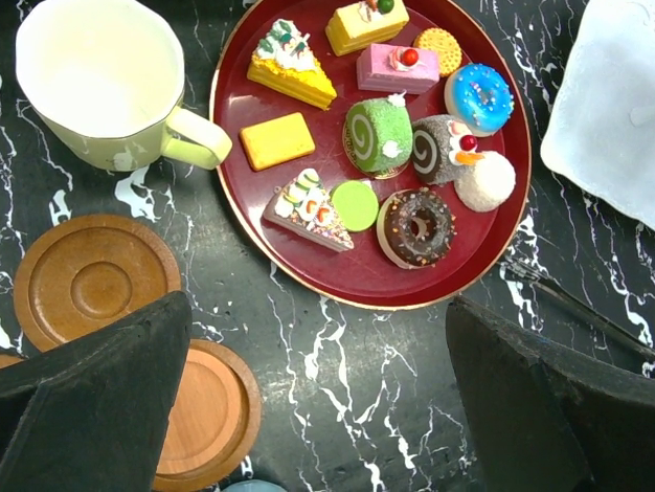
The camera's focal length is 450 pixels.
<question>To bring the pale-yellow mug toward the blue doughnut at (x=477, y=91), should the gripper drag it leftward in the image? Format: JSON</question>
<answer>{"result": "no"}</answer>
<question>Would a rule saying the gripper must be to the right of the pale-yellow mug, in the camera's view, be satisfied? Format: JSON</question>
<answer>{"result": "yes"}</answer>
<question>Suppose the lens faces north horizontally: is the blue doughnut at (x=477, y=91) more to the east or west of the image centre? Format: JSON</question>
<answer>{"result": "east"}</answer>
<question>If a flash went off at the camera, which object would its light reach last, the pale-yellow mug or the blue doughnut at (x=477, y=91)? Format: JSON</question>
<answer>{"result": "the blue doughnut"}</answer>
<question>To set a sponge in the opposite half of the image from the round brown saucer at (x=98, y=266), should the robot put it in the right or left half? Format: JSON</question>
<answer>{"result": "right"}</answer>
